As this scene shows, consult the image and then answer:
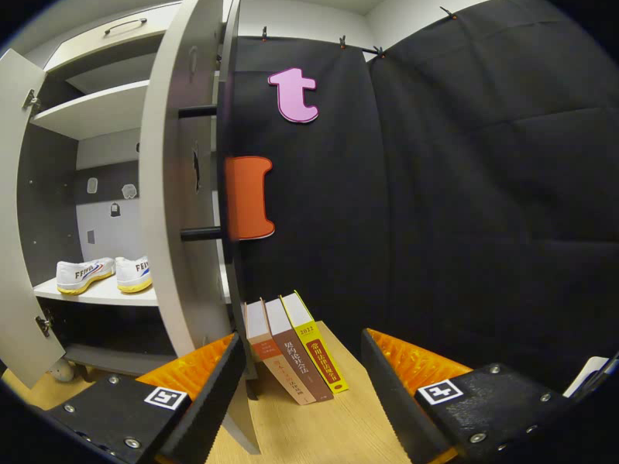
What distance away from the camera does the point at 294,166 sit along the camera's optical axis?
2.815ft

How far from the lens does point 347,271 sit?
37.10 inches

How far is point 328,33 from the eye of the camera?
0.865 meters

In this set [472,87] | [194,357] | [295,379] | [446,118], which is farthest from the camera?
[446,118]

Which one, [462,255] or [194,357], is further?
[462,255]

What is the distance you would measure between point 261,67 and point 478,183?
93.9 centimetres

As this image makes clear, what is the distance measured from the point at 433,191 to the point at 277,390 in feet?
2.749

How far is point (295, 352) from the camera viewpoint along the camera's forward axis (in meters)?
0.416

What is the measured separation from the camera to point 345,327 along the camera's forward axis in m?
0.974

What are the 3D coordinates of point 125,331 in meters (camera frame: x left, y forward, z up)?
(0.499, 0.489, -0.325)

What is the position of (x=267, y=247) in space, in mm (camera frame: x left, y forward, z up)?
(146, 858, -63)

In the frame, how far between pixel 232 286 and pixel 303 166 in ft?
2.191

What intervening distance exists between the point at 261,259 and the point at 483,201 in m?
0.771

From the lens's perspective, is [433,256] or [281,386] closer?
[281,386]

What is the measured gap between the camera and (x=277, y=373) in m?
0.415

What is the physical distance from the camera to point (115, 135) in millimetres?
494

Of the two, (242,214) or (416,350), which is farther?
(242,214)

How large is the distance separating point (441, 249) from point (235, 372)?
0.817 metres

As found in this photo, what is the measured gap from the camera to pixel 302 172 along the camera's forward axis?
868 millimetres

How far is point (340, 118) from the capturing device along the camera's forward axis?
0.892m

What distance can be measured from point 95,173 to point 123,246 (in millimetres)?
259

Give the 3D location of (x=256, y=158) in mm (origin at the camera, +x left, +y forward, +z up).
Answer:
(185, 812, 290)

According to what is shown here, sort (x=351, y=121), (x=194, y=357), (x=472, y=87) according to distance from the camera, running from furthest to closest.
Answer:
(x=351, y=121), (x=472, y=87), (x=194, y=357)
